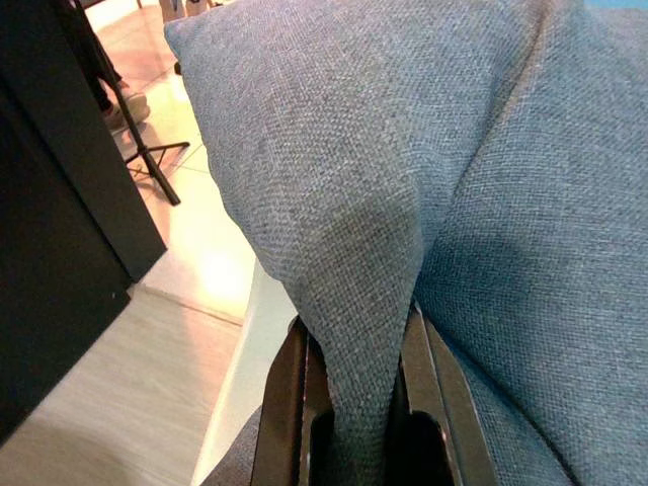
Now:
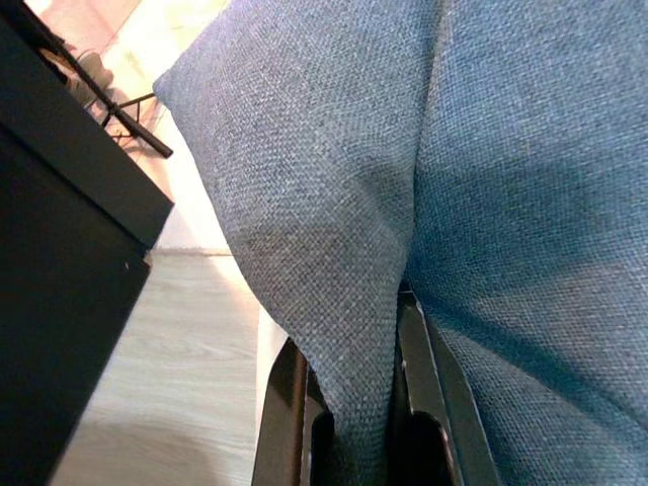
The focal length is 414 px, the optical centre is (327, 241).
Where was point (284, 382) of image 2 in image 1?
on the gripper
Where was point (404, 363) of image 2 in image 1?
on the gripper
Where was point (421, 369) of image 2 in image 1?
on the gripper
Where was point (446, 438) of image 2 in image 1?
on the gripper
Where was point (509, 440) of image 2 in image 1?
out of view
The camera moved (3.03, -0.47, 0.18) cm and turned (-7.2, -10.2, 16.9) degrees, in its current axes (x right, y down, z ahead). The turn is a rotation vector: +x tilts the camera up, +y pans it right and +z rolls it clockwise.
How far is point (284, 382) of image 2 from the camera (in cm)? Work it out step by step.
In image 1: it moves with the camera, so can't triangulate
Estimated depth ~ 6.5 cm
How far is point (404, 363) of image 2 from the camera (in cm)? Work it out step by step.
In image 1: it moves with the camera, so can't triangulate
Estimated depth ~ 6.9 cm
